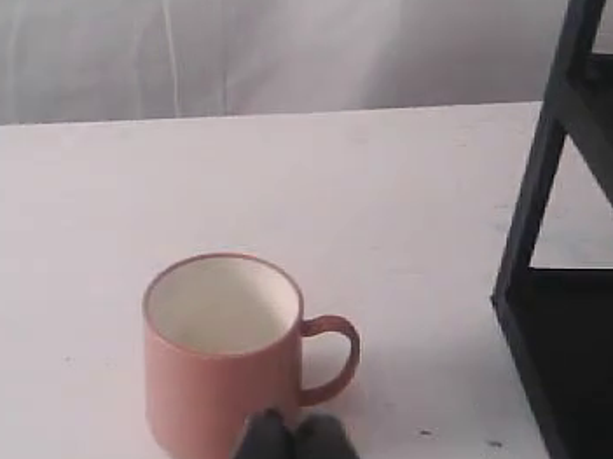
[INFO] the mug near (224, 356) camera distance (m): 0.399
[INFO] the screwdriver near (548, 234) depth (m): can't see any screwdriver
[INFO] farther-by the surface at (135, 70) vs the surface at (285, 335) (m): 0.398
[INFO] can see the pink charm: no
